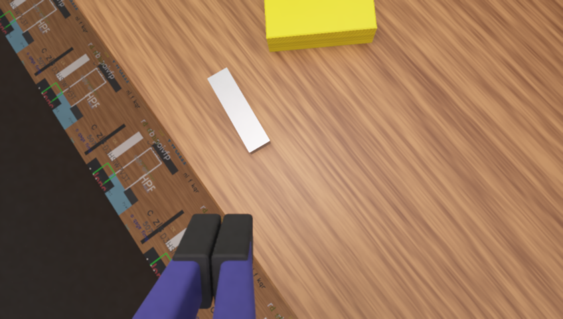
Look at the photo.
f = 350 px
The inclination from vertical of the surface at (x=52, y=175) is 0 deg.
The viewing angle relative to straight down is 11 deg.
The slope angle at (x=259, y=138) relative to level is 0 deg.
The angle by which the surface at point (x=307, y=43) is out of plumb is 0 deg.
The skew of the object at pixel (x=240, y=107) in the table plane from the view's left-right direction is 60 deg.
